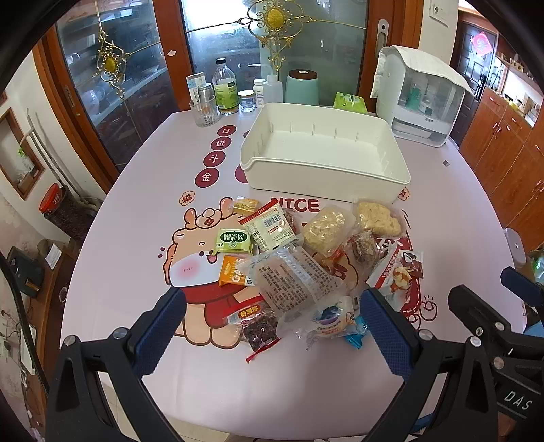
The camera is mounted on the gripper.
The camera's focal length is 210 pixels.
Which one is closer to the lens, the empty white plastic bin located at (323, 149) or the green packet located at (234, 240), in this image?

The green packet is in front.

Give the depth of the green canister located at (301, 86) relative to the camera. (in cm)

Roughly 51.3 cm.

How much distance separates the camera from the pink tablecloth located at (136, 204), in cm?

It's 41.8 cm away.

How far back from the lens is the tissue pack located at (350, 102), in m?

Roughly 0.505 m.

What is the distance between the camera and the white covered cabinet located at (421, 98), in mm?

400 mm from the camera.

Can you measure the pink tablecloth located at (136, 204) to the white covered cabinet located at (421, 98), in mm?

approx 828 mm

